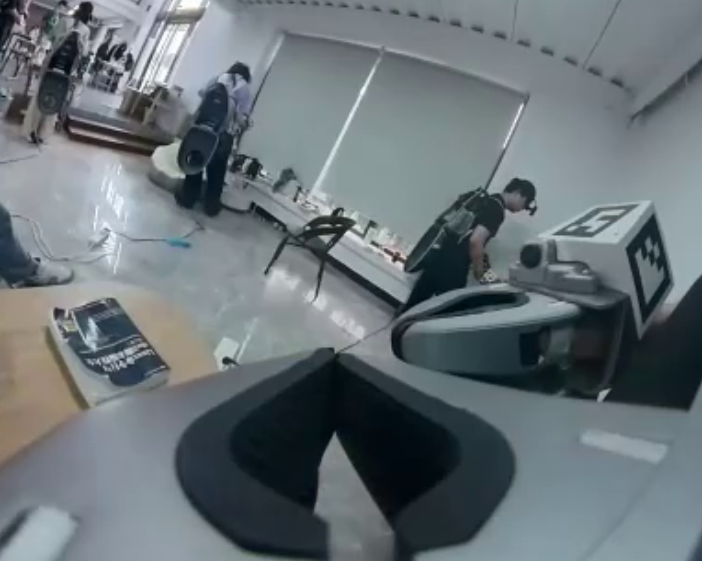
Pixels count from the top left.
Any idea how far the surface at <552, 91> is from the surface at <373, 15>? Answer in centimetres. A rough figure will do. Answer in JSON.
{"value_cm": 229}

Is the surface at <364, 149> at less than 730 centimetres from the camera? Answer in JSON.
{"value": true}

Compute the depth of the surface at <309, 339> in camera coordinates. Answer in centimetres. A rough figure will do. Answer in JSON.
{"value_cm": 180}

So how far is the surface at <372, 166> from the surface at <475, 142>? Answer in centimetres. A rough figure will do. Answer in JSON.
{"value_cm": 117}

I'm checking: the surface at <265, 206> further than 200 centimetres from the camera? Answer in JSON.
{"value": true}

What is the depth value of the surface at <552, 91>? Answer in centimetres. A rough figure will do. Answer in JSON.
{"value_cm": 200}

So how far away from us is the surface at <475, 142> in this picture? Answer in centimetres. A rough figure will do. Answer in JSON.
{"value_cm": 253}

